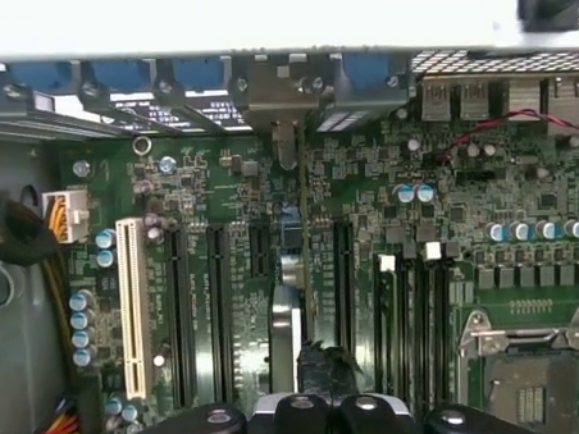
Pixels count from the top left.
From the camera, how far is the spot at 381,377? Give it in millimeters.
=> 254
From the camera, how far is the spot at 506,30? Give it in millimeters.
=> 95
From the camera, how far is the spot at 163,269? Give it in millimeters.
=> 250
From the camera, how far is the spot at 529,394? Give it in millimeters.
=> 256
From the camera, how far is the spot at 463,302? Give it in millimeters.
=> 253
